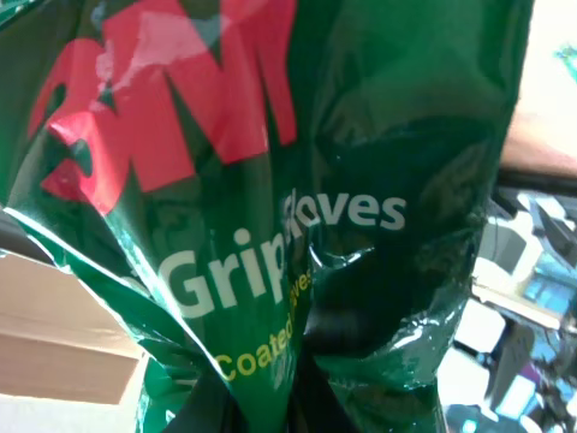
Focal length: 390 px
what's the real distance the spot at column 206, row 243 to the spot at column 242, row 381
Give it in cm.
Answer:
Estimated: 2.3 centimetres.
what is distance of the spot at column 191, row 223 to the camera
Give it in cm.
Answer:
About 5.9 centimetres from the camera.
Give the depth of the spot at column 12, row 339 relative to the camera. Give it in cm.
Answer:
The spot at column 12, row 339 sits about 74.1 centimetres away.
How much distance separates the camera from the spot at column 179, row 290? Give it in cm.
Answer:
It's about 6.0 centimetres away.
What's the z-distance of the spot at column 569, row 119 from the camera? Give it in cm.
Answer:
About 23.6 centimetres.
how far apart the spot at column 12, row 339 and the spot at column 191, row 223
Give it in cm.
Answer:
They're about 90.1 centimetres apart.
Give me the depth of the spot at column 523, row 113. Give it in cm.
Answer:
Somewhere near 25.1 centimetres.
Quick one: depth of the spot at column 206, row 243? Give it in cm.
Answer:
Estimated at 6.0 centimetres.
